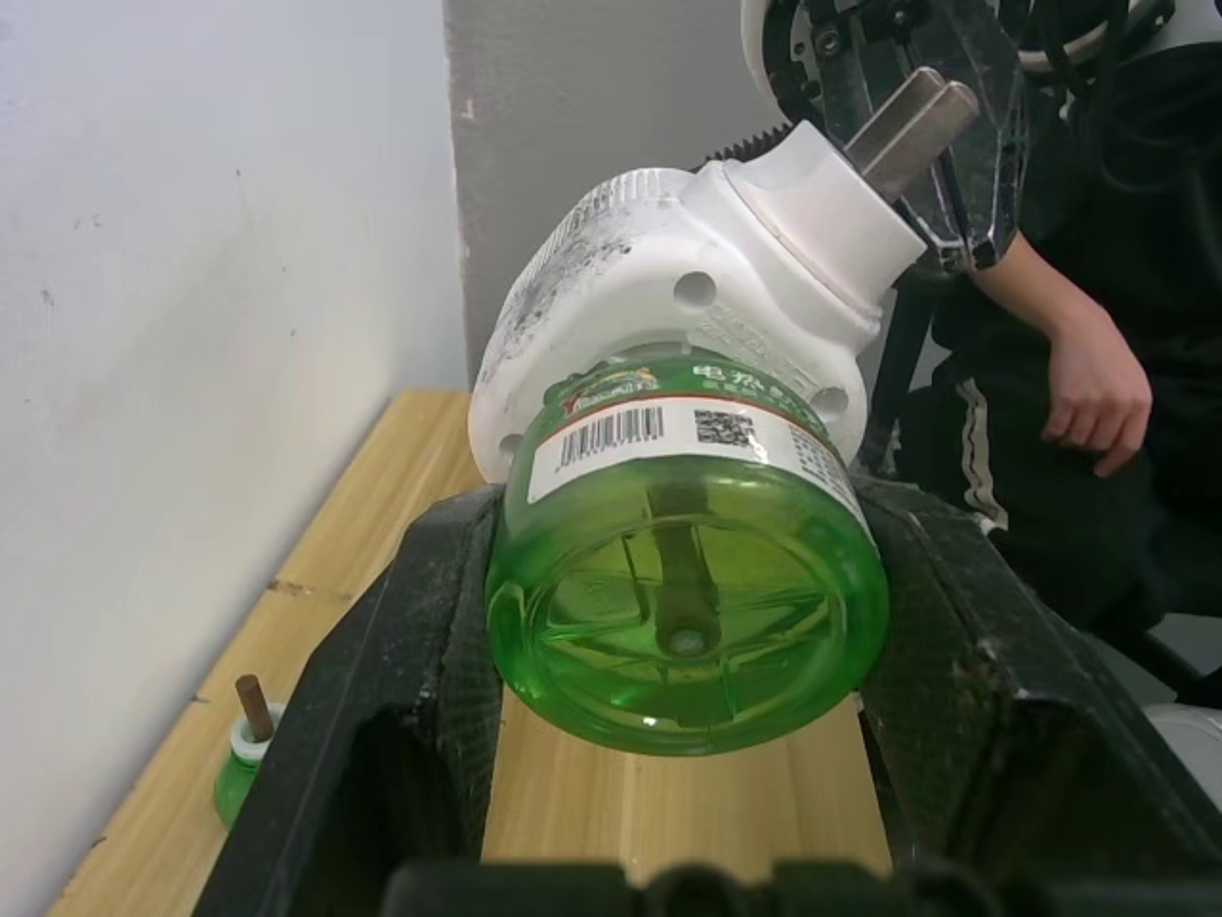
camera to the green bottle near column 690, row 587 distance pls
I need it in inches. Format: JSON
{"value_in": 3.1}
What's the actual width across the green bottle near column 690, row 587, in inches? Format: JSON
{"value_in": 1.5}
